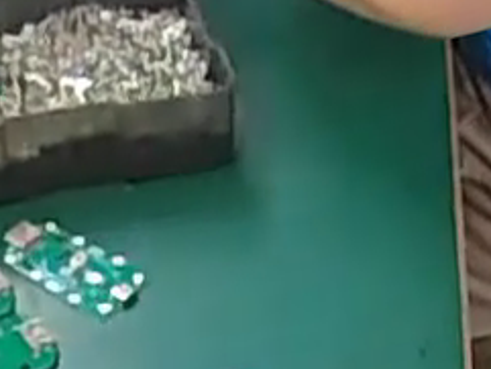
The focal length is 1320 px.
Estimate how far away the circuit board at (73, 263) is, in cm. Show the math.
Edges: (3, 235), (136, 300)
Physical span ≈ 6.4 cm
Span in the image = sqrt((136 - 3)^2 + (300 - 235)^2) = 148 px
Distance = focal length * physical span / span in the image = 1320 * 6.4 / 148 = 57.1 cm
